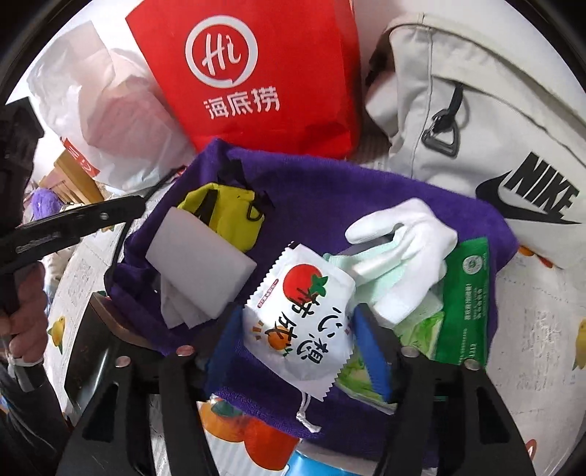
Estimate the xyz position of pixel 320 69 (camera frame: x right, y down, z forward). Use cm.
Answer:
(2.0, -15.7, 14.9)

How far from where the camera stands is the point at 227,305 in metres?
0.109

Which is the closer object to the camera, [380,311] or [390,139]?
[380,311]

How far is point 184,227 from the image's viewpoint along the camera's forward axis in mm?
152

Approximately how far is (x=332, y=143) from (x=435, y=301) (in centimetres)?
18.3

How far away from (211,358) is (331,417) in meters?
0.105

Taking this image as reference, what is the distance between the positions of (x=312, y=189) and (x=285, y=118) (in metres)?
0.082

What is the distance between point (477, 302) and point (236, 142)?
29.4 cm

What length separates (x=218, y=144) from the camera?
235 mm

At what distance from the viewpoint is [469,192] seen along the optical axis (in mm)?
154

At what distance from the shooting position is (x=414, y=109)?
0.149 metres

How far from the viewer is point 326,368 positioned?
104 millimetres

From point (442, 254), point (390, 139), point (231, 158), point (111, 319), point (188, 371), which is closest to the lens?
point (188, 371)

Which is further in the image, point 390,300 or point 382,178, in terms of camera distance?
point 382,178

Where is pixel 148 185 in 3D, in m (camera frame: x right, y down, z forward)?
(-0.234, -0.100, 0.287)

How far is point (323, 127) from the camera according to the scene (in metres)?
0.204

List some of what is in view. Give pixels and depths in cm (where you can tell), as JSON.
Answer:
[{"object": "green wipes pack", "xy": [465, 300], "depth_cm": 12.7}, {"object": "grey Nike bag", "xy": [476, 110]}, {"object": "purple towel", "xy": [330, 183], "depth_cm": 21.0}, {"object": "dark box", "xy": [92, 352]}, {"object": "white glove", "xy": [410, 234], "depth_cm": 11.5}, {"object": "white tomato-print packet", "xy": [300, 315], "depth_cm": 10.9}]

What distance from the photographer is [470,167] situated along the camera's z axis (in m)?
0.135
